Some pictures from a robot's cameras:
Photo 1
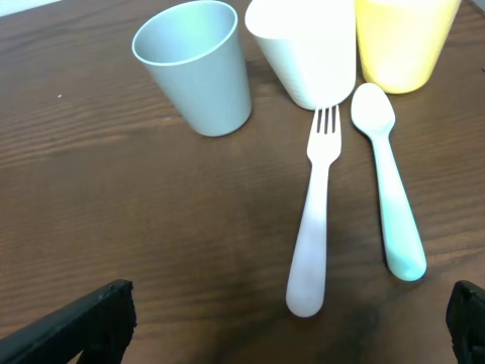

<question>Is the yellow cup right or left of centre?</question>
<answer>Right</answer>
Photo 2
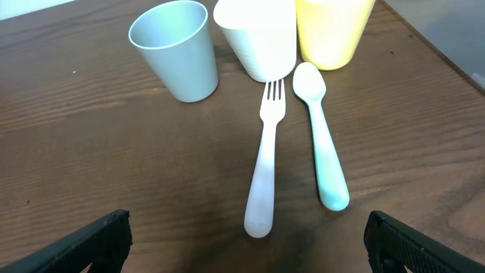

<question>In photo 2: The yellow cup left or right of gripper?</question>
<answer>Right</answer>
